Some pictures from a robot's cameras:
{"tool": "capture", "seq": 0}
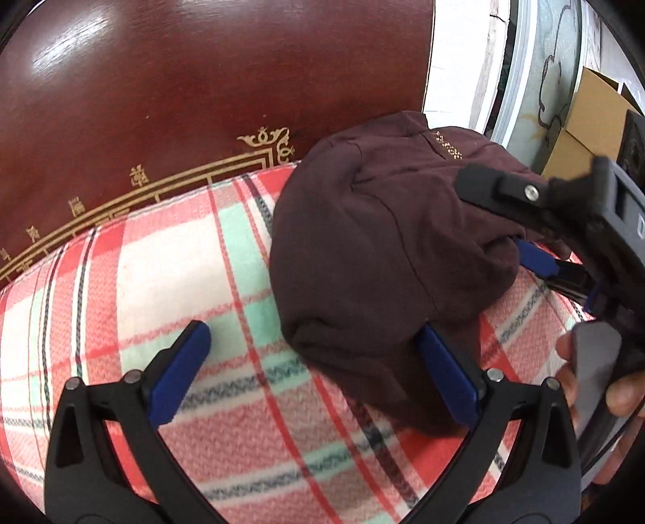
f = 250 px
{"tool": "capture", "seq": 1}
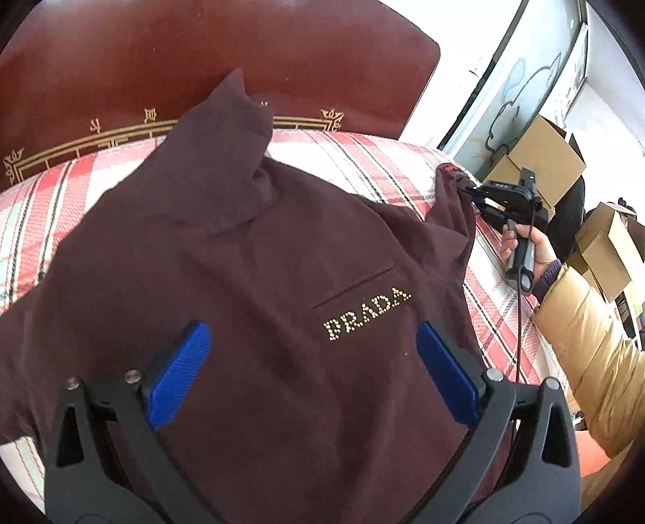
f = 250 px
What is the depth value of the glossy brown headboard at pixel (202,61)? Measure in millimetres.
190
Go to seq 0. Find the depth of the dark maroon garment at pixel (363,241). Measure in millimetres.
116
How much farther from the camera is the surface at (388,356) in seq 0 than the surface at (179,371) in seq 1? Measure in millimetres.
27
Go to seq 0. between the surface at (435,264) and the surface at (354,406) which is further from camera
surface at (435,264)
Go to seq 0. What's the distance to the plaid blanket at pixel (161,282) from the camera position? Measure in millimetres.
129
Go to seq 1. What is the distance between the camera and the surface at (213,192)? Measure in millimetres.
182
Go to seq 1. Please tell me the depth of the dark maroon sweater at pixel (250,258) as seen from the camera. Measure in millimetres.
169
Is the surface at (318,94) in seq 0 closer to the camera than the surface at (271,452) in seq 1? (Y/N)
N.
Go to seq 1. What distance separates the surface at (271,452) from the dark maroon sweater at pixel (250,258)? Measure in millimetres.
126
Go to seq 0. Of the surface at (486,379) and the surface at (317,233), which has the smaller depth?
surface at (486,379)
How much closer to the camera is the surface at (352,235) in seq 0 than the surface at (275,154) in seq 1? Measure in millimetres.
140
